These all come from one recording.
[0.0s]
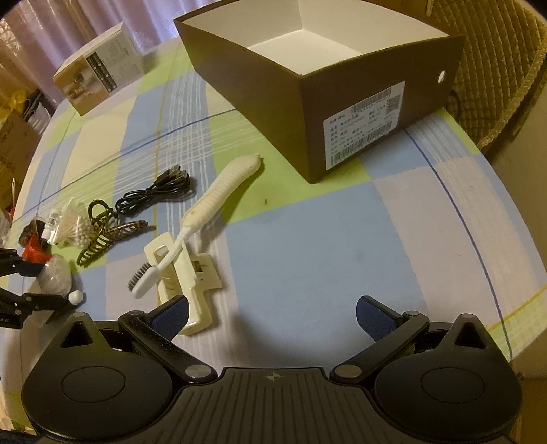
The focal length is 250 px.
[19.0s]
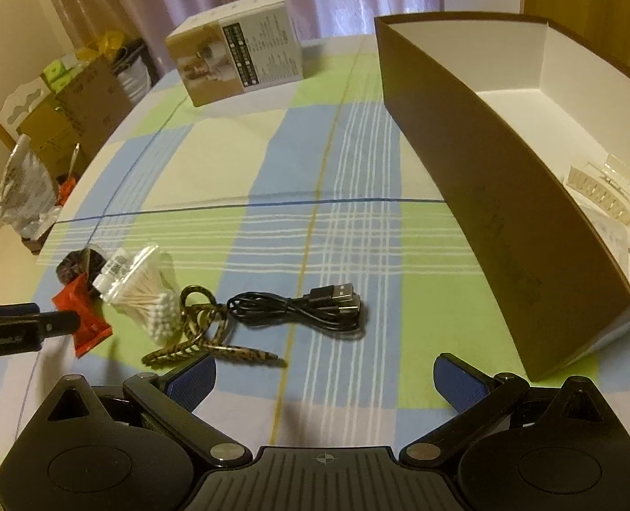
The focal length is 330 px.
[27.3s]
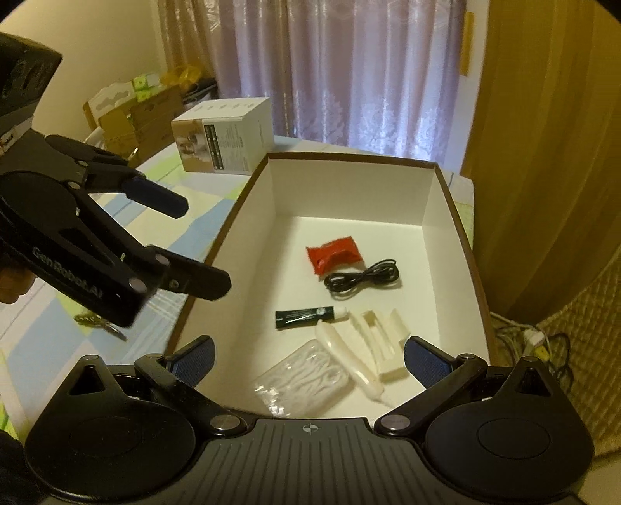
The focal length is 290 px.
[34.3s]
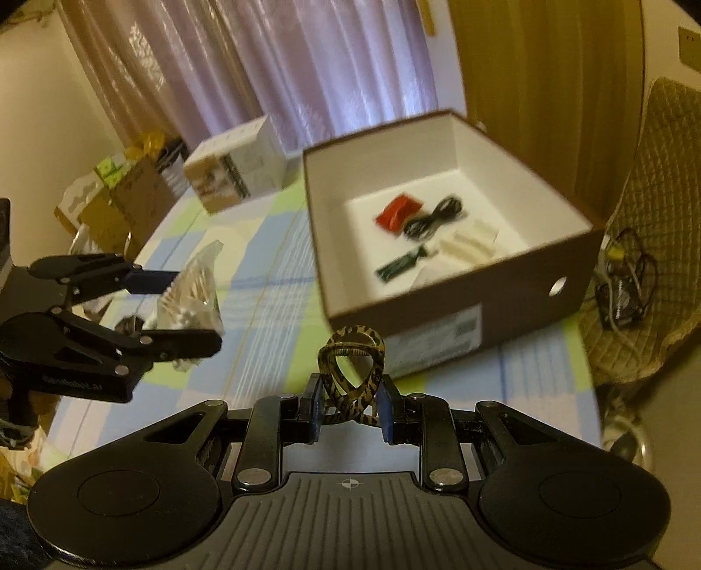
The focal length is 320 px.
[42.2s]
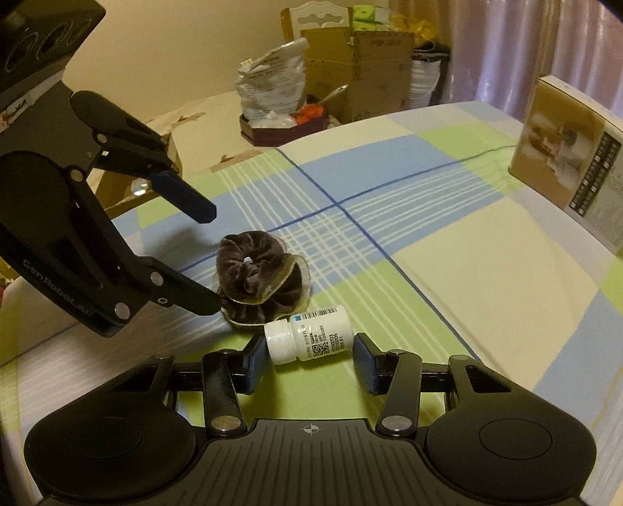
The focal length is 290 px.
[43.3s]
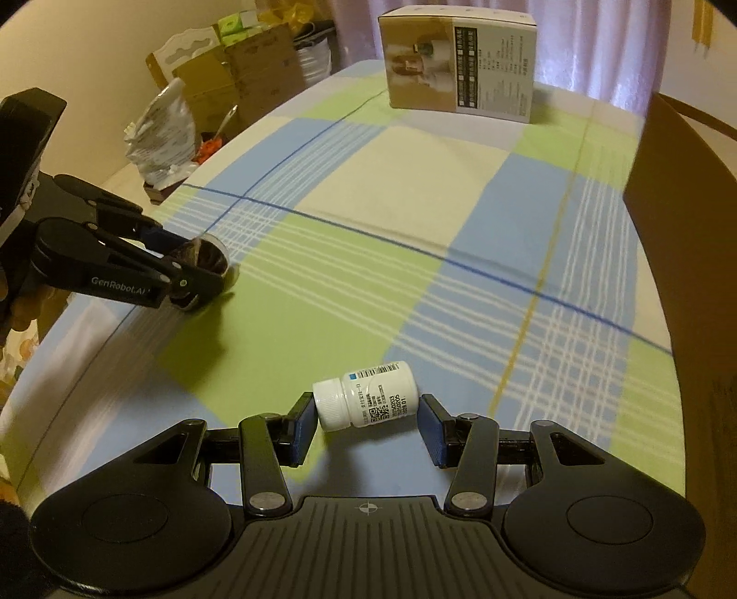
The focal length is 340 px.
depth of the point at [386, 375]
About 5.8 in.
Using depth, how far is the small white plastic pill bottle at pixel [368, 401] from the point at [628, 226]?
About 10.7 in.
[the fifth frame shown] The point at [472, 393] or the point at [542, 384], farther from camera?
The point at [542, 384].
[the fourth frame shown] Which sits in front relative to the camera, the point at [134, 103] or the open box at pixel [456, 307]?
The open box at pixel [456, 307].
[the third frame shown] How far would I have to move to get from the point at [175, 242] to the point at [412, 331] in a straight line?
About 15.2 in.
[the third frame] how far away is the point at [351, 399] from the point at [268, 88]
About 62.8 in.
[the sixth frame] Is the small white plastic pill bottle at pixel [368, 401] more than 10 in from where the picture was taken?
No.
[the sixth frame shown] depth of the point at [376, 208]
About 11.0 in.
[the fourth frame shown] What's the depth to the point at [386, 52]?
About 45.0 in.
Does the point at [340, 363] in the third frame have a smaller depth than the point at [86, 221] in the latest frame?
No.
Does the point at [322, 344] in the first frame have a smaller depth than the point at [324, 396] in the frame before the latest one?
No.
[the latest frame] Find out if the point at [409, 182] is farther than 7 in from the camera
Yes.
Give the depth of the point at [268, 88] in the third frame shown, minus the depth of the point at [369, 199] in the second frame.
42.6 in.
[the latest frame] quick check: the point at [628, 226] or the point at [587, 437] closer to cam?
The point at [587, 437].
